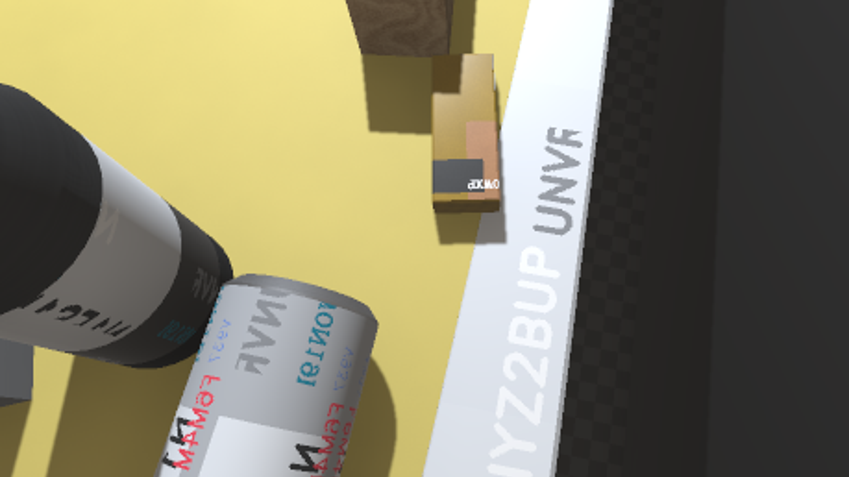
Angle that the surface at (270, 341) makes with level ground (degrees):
5 degrees
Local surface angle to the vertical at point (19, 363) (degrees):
0 degrees
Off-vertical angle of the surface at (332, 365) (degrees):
42 degrees
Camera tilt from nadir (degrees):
19 degrees
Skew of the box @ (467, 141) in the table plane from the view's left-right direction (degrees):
90 degrees
